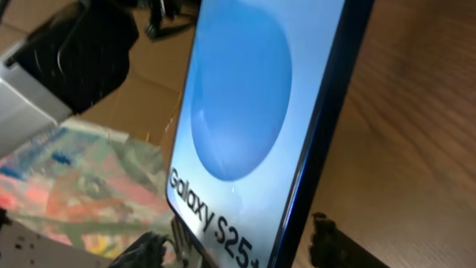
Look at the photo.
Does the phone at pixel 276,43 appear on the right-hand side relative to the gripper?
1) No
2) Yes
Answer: 2)
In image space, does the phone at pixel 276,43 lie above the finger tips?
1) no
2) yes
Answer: 2)
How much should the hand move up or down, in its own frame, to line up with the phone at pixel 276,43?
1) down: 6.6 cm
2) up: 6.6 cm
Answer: 2)
